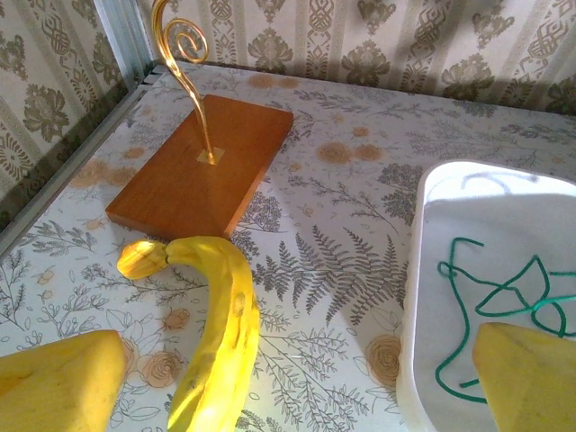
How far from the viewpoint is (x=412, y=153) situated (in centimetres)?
41.8

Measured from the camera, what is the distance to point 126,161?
401mm

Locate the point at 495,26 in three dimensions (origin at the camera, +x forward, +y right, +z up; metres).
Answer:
(0.427, 0.252, 0.234)

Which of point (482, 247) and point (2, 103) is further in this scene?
point (2, 103)

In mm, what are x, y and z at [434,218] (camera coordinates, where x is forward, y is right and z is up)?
(352, 144, -2)

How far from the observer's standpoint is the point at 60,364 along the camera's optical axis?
73mm

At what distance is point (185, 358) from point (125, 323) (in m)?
0.061

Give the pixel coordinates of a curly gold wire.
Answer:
(184, 54)

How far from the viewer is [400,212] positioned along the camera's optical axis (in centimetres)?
36.1

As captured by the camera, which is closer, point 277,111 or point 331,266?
point 331,266

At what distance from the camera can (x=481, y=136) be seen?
441 millimetres

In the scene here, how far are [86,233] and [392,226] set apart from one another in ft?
0.986

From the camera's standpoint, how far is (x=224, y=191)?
0.353m

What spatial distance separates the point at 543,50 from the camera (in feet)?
1.428

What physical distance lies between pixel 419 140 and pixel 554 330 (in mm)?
246

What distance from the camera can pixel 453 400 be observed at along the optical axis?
0.825 ft

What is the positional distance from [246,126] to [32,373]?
0.372 m

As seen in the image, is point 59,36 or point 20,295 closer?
point 20,295
